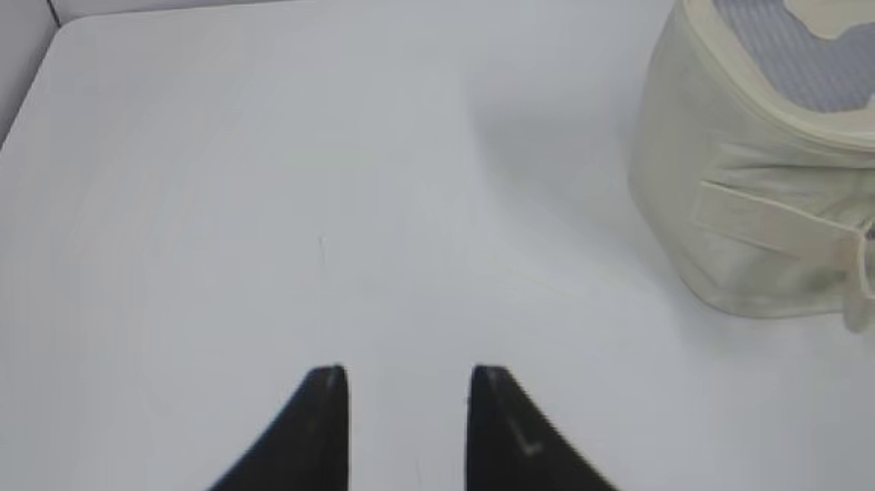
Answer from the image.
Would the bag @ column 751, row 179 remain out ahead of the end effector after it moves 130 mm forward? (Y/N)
Y
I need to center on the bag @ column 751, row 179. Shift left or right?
right
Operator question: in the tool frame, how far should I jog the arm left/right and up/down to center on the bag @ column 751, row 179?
right: 174 mm, down: 40 mm
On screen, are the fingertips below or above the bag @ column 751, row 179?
below
